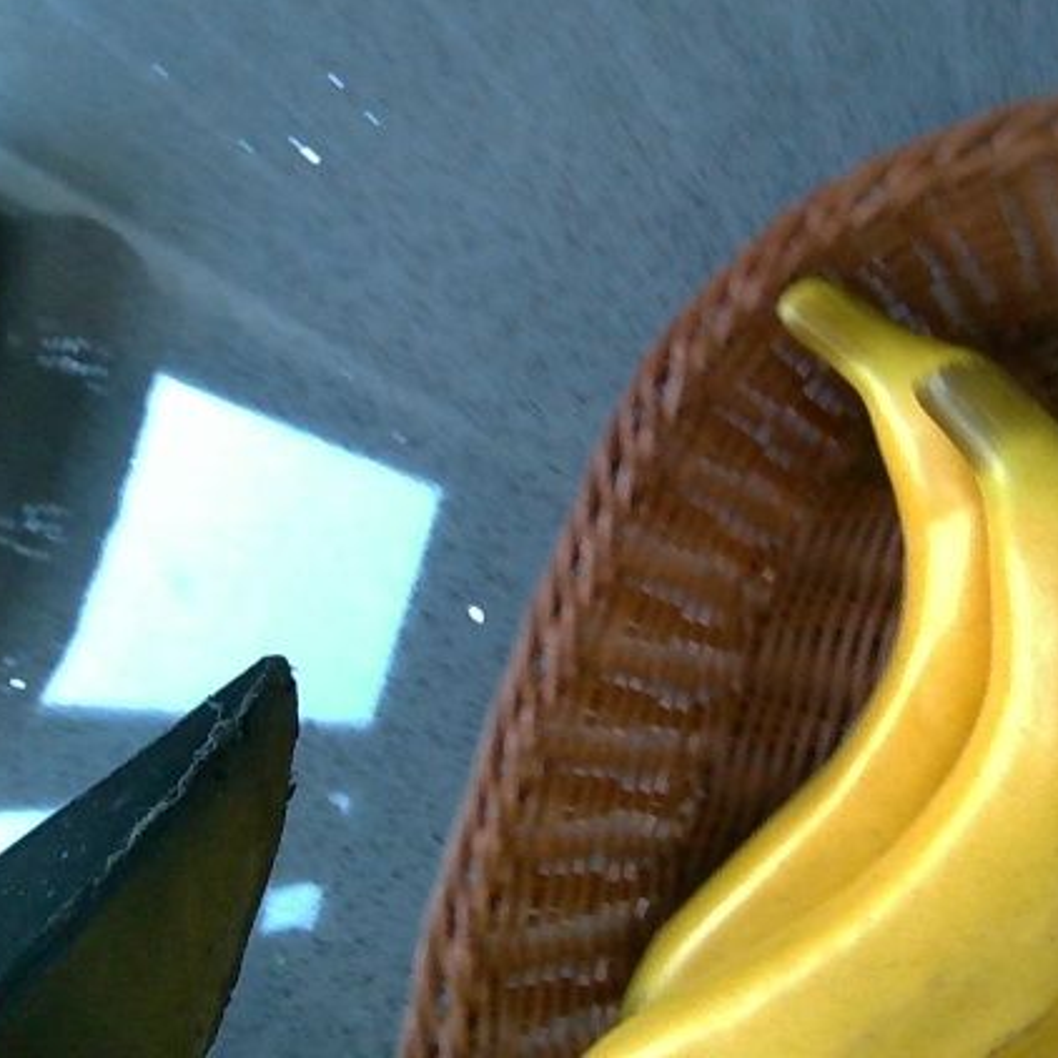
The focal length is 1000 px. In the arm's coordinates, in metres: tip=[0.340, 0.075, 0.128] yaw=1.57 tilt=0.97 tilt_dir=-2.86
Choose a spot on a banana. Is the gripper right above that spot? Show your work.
Banana: pixel (906, 738)
Going straight down, the gripper lands at: (883, 789)
Error right in the picture ≈ 0.005 m
Error up in the picture ≈ 0.010 m
Picture right, in the arm's axes = (cos(yaw), sin(yaw)) = (cos(1.57), sin(1.57)) = (0.001, 1.000)
Picture up, in the arm's axes = (-sin(yaw), cos(yaw)) = (-1.000, 0.001)
Move = error right × picture right + error up × picture up = 0.005 × (0.001, 1.000) + 0.010 × (-1.000, 0.001) = (-0.010, 0.005) m
New position = tip + move = (0.340, 0.075) + (-0.010, 0.005) = (0.330, 0.080) m
Distance to move = √((-0.010)² + 0.005²) = 0.011 m
Lined up (within 0.02 m)? 0.011 < 0.02, so yes
